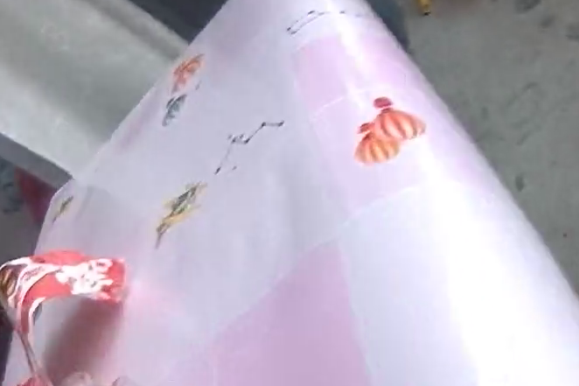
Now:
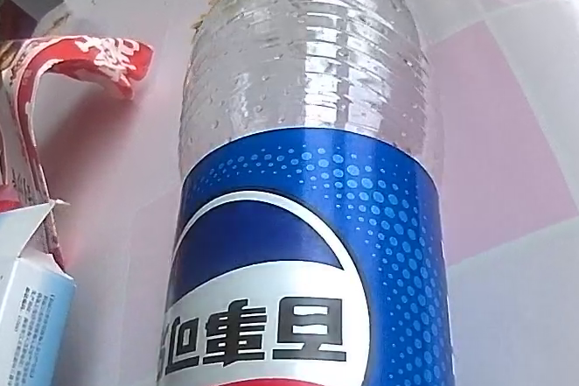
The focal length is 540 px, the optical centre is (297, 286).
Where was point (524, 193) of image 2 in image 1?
out of view
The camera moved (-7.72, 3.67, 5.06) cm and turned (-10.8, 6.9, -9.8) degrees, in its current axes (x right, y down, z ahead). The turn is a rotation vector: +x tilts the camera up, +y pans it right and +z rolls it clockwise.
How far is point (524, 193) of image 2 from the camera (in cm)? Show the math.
Same point in image 1: out of view, so can't triangulate
Depth ≈ 14.9 cm
